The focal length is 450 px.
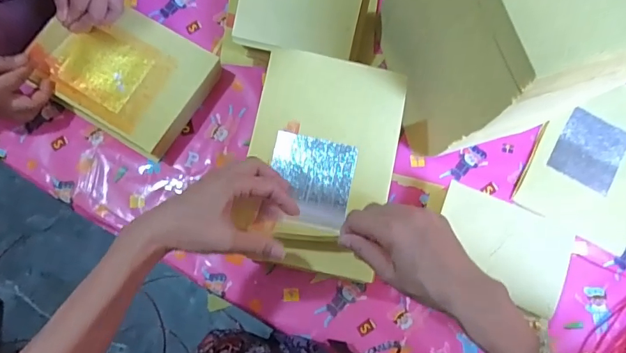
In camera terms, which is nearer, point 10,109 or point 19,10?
point 10,109

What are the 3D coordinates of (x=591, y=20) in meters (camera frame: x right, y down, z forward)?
(0.220, -0.123, 0.352)

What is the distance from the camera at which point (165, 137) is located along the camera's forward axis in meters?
0.602

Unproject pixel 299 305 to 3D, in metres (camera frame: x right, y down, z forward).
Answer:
(-0.018, 0.173, 0.601)

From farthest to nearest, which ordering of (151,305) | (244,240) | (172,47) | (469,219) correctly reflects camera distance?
1. (151,305)
2. (172,47)
3. (469,219)
4. (244,240)

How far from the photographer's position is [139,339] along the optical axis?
51.30 inches

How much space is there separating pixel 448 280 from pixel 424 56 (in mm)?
333

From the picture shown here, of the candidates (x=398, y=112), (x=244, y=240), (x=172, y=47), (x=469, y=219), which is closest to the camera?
(x=244, y=240)

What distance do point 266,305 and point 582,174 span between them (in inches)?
19.07

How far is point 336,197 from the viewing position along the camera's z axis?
48.9 centimetres

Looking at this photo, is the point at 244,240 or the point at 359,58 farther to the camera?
the point at 359,58

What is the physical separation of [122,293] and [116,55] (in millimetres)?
388

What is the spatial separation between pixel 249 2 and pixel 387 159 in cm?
28.3

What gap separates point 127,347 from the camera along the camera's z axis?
1298mm

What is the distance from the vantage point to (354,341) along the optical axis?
587 millimetres

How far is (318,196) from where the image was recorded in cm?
49.0

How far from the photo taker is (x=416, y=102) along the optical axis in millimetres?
621

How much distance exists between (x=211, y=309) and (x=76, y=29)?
0.913 metres

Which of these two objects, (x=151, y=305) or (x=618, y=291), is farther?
(x=151, y=305)

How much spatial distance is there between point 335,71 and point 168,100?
0.793ft

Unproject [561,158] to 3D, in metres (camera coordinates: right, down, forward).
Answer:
(0.362, -0.026, 0.651)

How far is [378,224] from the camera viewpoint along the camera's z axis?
1.278 feet

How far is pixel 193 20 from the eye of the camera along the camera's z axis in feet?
2.241
